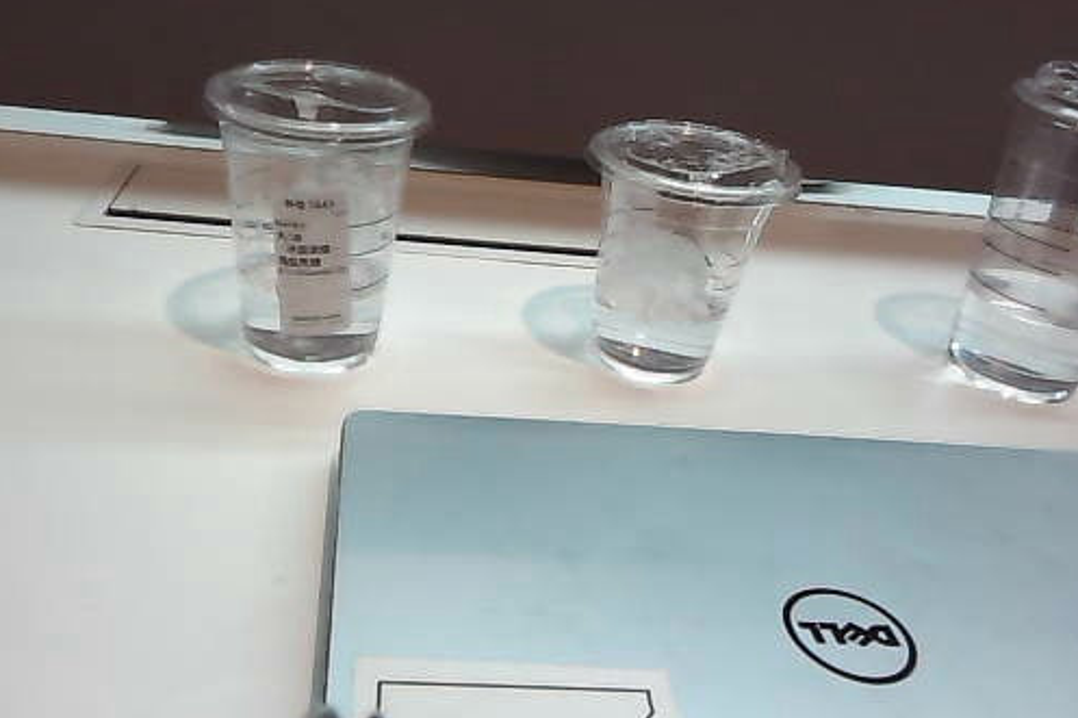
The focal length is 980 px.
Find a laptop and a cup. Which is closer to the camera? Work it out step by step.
Laptop: pixel (877, 625), depth ≈ 31.7 cm
Cup: pixel (319, 133), depth ≈ 39.3 cm
Depths: 31.7 < 39.3
Answer: laptop
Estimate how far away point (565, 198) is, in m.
0.70
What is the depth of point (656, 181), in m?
0.42
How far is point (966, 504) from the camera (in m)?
0.38
